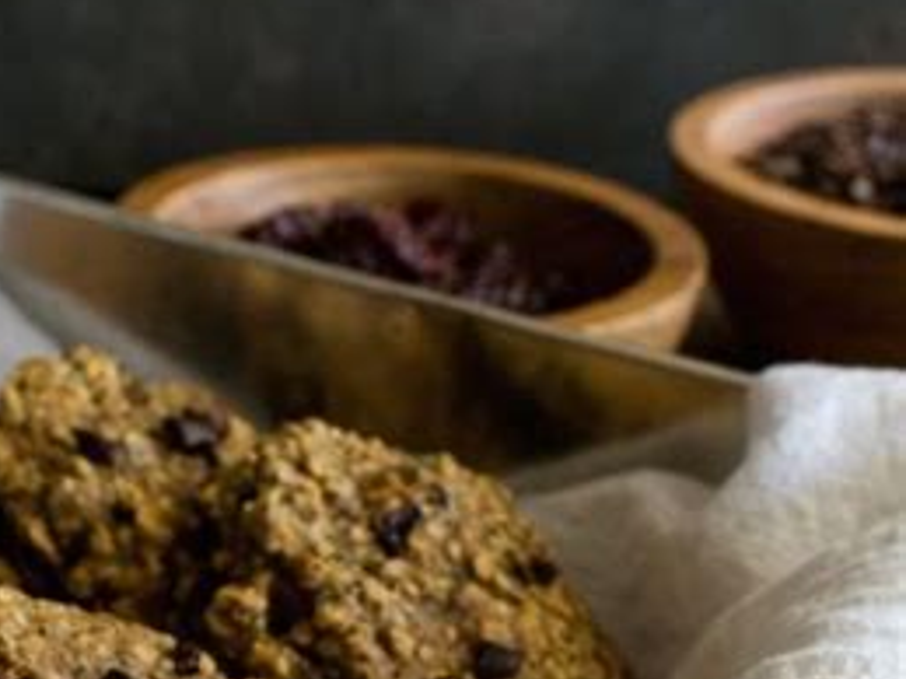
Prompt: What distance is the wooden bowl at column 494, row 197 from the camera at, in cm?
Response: From where the picture was taken, the wooden bowl at column 494, row 197 is about 98.4 cm away.

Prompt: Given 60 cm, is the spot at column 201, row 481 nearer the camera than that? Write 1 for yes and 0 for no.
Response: 0

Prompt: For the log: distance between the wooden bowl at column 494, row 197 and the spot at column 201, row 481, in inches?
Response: A string stretched from the wooden bowl at column 494, row 197 to the spot at column 201, row 481 would measure 8.0 in.

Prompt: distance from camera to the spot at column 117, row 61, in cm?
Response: In camera coordinates, the spot at column 117, row 61 has a depth of 108.9 cm.

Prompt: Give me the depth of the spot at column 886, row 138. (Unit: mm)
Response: The spot at column 886, row 138 sits 975 mm from the camera.

